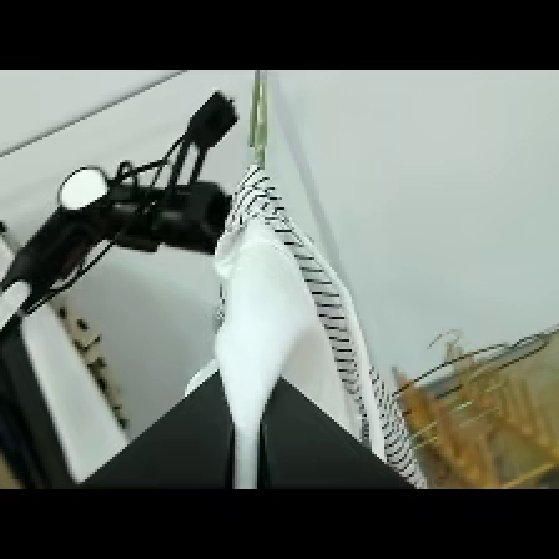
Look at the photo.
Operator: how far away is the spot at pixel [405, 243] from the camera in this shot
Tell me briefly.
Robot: The spot at pixel [405, 243] sits 43.8 inches from the camera.
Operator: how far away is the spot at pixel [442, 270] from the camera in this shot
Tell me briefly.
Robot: The spot at pixel [442, 270] sits 44.6 inches from the camera.
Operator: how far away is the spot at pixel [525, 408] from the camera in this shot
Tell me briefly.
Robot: The spot at pixel [525, 408] sits 36.4 inches from the camera.
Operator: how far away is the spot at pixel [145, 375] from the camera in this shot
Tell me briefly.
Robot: The spot at pixel [145, 375] sits 47.6 inches from the camera.
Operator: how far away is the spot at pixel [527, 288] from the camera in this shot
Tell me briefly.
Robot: The spot at pixel [527, 288] sits 45.5 inches from the camera.
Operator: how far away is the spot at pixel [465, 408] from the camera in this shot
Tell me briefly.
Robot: The spot at pixel [465, 408] sits 40.5 inches from the camera.
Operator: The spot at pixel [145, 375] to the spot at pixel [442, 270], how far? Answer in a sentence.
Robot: The 3D distance between the spot at pixel [145, 375] and the spot at pixel [442, 270] comes to 25.3 inches.
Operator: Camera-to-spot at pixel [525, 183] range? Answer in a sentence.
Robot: The scene depth at the spot at pixel [525, 183] is 43.0 inches.
